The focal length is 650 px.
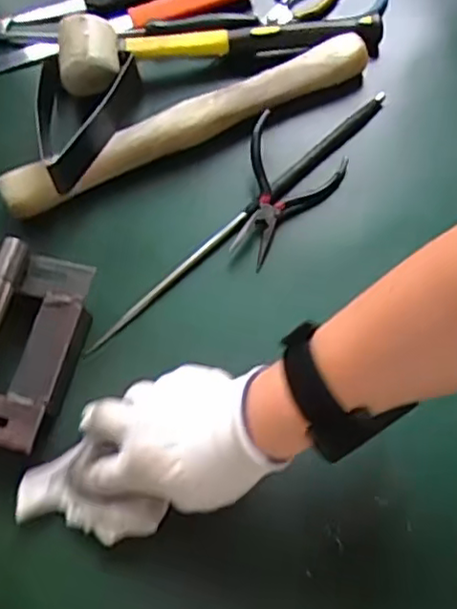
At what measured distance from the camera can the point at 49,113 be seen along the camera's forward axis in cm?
54.8

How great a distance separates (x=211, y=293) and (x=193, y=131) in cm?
14.1

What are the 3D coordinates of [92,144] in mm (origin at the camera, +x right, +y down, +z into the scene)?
(-112, -132, 535)

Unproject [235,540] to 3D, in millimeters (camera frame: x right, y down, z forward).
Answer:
(5, 157, 449)

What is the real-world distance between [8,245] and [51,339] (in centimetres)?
7.4

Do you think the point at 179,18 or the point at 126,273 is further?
the point at 179,18

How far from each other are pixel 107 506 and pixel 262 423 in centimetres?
13.1

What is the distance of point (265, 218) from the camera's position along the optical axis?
51.3cm

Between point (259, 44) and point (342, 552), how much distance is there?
428 millimetres

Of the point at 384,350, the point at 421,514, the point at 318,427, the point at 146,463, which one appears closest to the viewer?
the point at 384,350

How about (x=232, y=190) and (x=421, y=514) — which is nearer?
(x=421, y=514)

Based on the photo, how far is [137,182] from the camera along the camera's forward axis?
53.8 cm

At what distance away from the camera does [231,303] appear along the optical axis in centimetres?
50.3

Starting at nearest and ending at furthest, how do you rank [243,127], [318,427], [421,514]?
[318,427], [421,514], [243,127]

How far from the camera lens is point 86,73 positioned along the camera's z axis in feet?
1.78

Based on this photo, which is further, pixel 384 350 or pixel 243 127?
pixel 243 127

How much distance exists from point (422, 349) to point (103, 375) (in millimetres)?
262

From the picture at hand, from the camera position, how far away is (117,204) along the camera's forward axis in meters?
0.53

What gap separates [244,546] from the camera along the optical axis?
449mm

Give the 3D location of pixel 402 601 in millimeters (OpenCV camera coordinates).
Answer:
(113, 191, 431)

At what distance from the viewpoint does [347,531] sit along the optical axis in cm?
44.3

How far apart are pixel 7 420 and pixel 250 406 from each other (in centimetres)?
17.9

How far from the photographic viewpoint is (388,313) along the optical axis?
31.6cm
